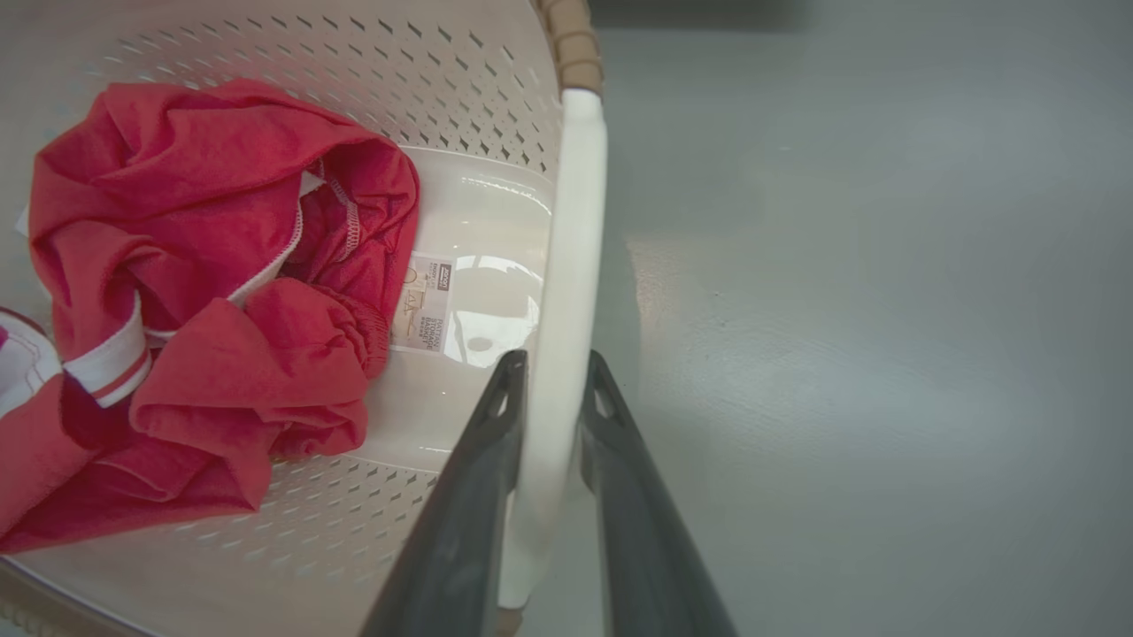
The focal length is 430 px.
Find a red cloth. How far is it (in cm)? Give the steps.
Pixel: (174, 222)
Endpoints: (181, 520), (241, 81)
Size in the image = √((241 − 181)² + (520 − 81)²) = 443 px
Actual size ≈ 20.3 cm
Distance = focal length × actual size ÷ size in the image = 430 × 20.3 ÷ 443 = 19.7 cm
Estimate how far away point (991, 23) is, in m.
0.190
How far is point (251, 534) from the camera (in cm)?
18.8
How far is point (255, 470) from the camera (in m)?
0.197
